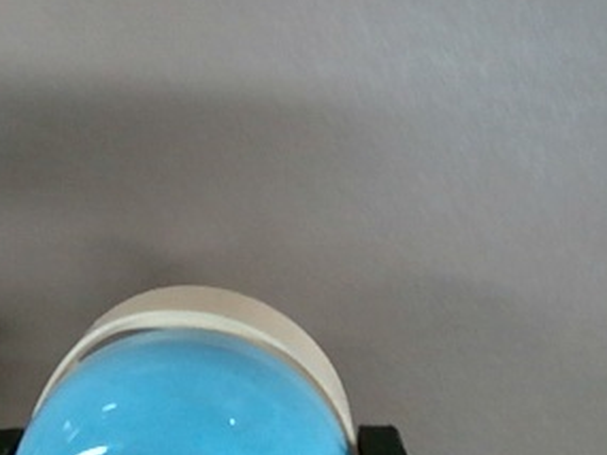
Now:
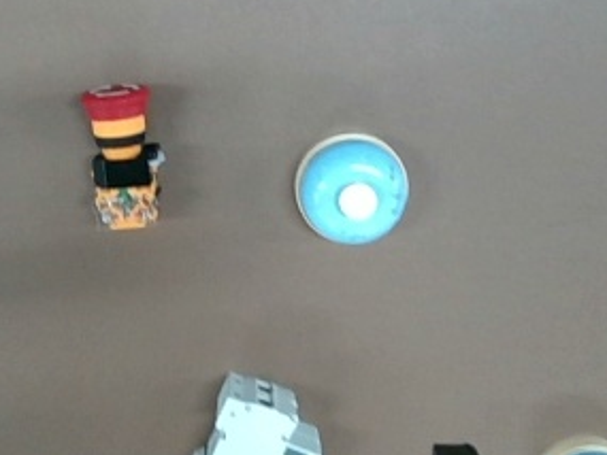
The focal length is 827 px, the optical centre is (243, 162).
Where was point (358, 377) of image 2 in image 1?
out of view
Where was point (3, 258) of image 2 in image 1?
out of view
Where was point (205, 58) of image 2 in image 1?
[52, 276]
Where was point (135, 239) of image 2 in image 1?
out of view
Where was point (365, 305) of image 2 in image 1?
out of view
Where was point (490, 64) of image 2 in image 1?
out of view
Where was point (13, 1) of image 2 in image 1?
out of view
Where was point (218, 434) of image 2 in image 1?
out of view
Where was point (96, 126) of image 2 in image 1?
out of view
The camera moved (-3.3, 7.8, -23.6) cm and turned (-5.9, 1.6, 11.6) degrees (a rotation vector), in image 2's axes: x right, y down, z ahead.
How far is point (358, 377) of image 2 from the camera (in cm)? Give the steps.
In image 1: out of view, so can't triangulate
Estimated depth: about 50.4 cm
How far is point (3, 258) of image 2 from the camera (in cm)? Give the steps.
In image 1: out of view, so can't triangulate
Estimated depth: about 49.1 cm
